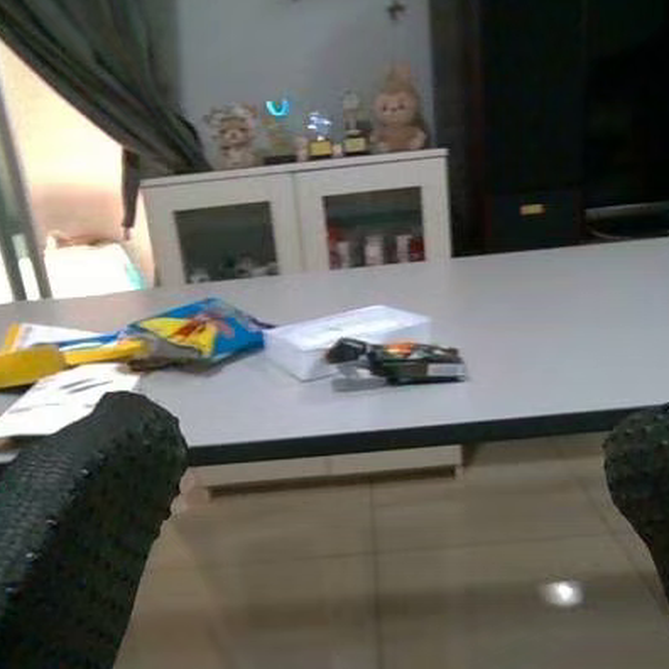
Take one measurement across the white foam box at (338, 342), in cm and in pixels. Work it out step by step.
True size ≈ 16.0 cm
Endpoints: (268, 359), (430, 322)
Size in pixels = √((430 - 268)² + (359 - 322)²) = 166 px
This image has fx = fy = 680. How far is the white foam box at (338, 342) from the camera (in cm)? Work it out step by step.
Depth = focal length · true size / size in pixels = 680 · 16.0 / 166 = 65.5 cm
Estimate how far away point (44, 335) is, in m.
0.726
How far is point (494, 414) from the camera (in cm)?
49.7
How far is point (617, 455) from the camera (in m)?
0.102
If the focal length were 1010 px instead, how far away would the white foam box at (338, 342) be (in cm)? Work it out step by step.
Depth = focal length · true size / size in pixels = 1010 · 16.0 / 166 = 97.3 cm
